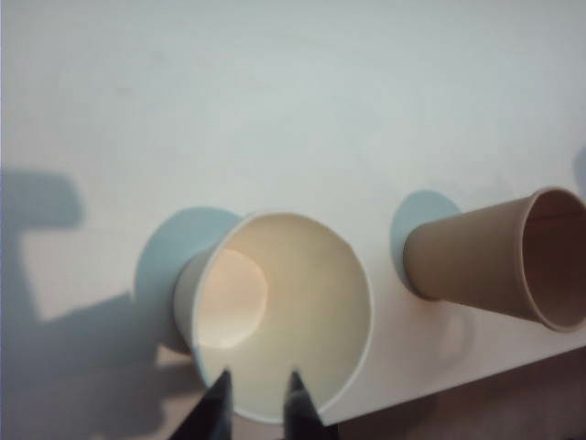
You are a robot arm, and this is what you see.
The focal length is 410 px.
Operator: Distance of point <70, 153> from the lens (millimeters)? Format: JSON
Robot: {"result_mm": 196}
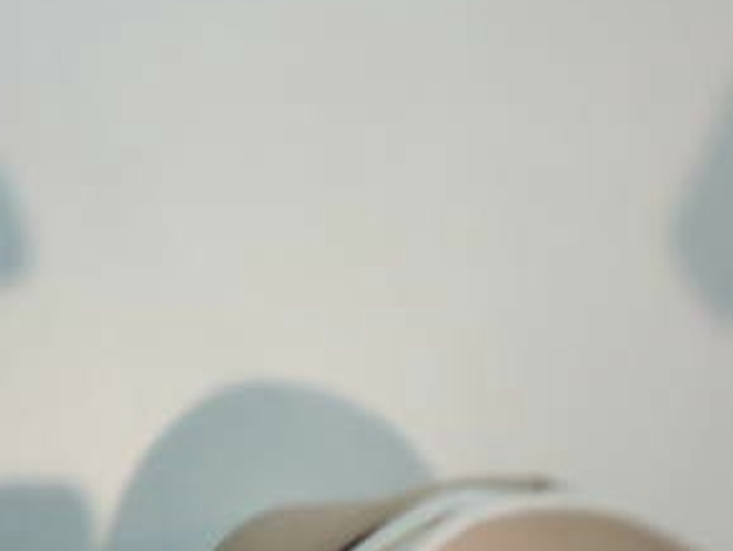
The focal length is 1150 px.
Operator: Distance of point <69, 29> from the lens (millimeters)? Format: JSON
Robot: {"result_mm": 237}
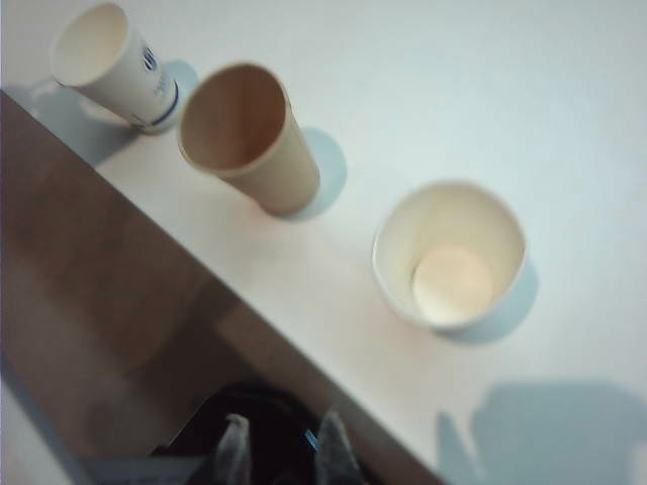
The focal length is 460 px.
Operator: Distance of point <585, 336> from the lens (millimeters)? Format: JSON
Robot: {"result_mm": 273}
